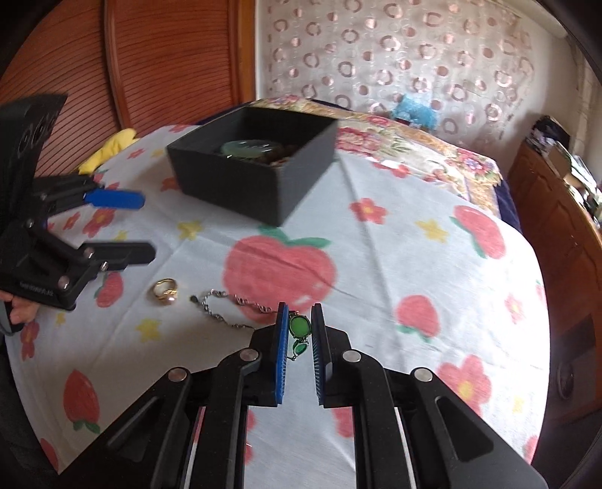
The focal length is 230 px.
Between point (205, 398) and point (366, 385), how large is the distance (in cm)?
5.5

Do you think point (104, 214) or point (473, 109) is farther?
point (473, 109)

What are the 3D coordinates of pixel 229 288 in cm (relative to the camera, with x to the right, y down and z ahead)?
(-4.8, 2.4, 15.2)

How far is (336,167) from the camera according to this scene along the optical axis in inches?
9.85

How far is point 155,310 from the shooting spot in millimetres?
137

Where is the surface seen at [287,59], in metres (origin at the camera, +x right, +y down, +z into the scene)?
(-0.113, -1.753, 1.551)

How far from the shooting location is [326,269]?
16.4 centimetres

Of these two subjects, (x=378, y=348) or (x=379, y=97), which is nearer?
(x=378, y=348)

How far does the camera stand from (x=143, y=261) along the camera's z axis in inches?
5.19

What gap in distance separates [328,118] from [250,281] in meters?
0.183

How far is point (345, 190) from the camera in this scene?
223 mm

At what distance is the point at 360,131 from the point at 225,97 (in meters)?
0.765

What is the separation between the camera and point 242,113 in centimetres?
24.5

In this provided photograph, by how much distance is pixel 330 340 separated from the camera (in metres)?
0.090

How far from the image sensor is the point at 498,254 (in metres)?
0.178

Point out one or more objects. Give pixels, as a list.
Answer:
- yellow cloth (107,149)
- gold ring (166,292)
- silver chain necklace (226,308)

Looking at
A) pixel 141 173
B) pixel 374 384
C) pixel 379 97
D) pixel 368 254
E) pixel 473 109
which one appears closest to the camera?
pixel 374 384

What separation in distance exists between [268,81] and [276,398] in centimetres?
244.4
